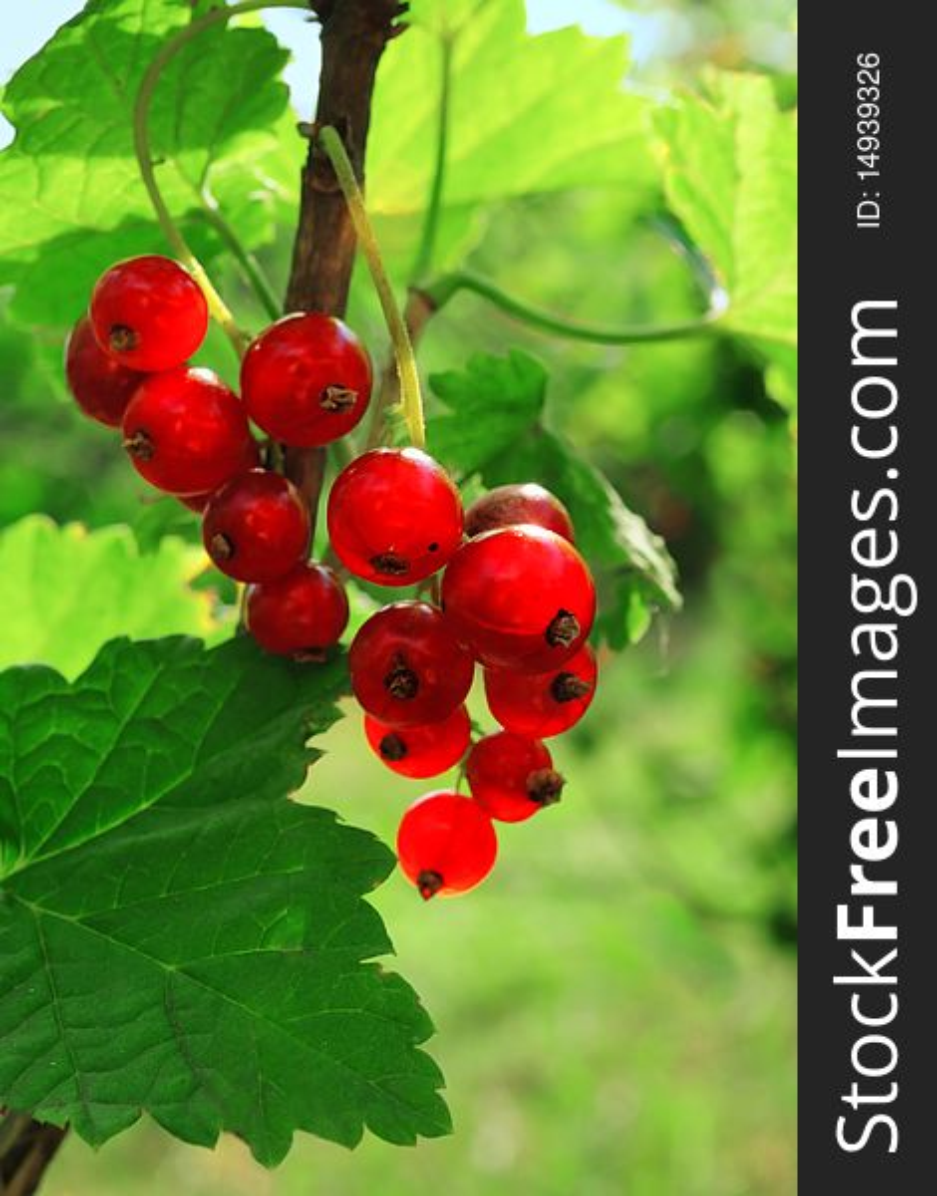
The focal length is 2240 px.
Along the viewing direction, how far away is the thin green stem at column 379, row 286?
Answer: Depth: 5.5 in.
